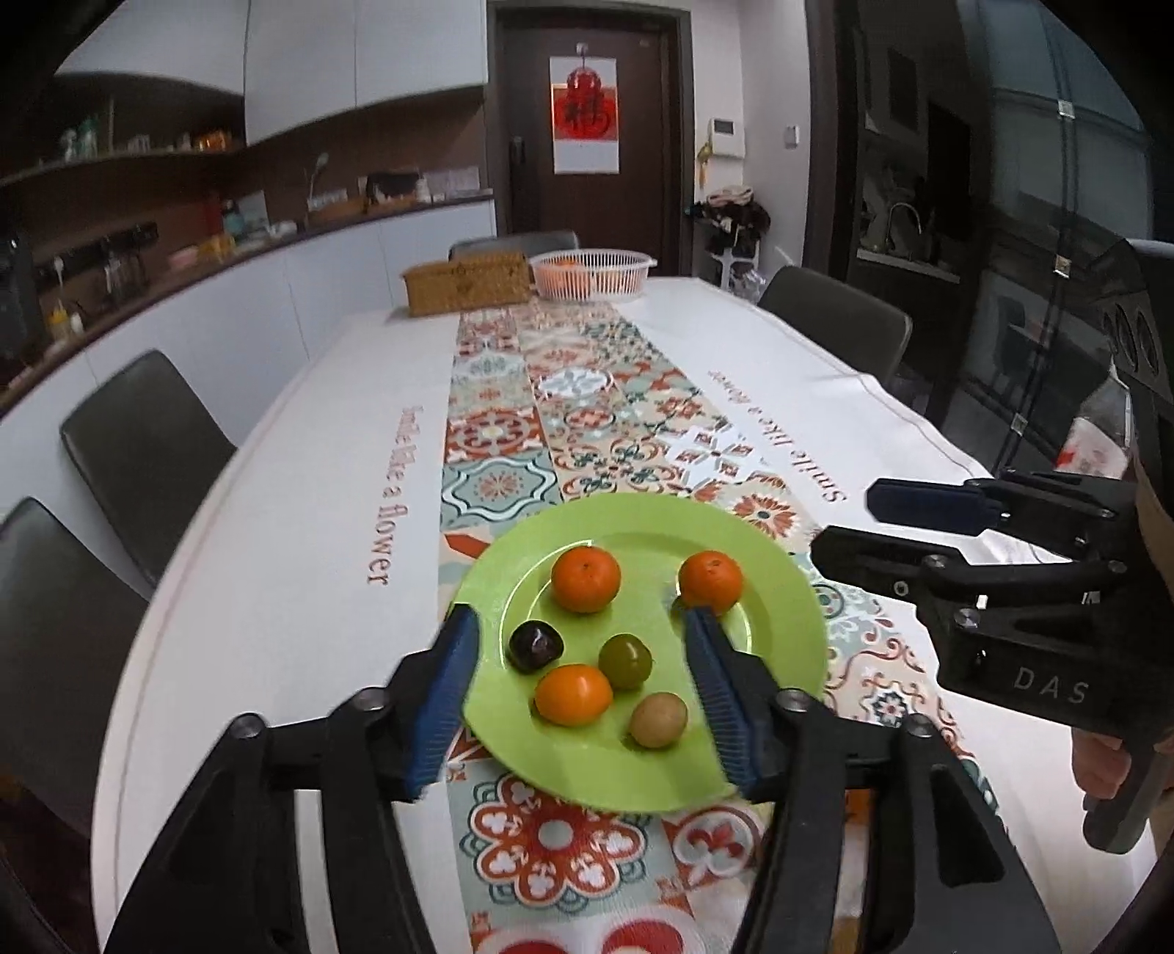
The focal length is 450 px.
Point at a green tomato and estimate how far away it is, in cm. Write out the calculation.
Pixel: (625, 660)
Opposite edges: (606, 676), (646, 646)
Apparent span = √((646 - 606)² + (676 - 646)²) = 50 px
Real span ≈ 2.6 cm
Distance from the camera = focal length × real span / apparent span = 450 × 2.6 / 50 = 23.4 cm
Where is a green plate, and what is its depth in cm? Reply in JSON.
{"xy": [596, 766], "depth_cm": 18.3}
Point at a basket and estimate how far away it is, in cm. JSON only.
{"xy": [585, 273], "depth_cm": 81.0}
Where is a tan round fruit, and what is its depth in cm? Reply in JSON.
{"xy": [658, 720], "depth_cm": 18.9}
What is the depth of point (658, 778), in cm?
17.6
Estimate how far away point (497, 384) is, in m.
0.541
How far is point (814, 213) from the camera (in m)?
1.396
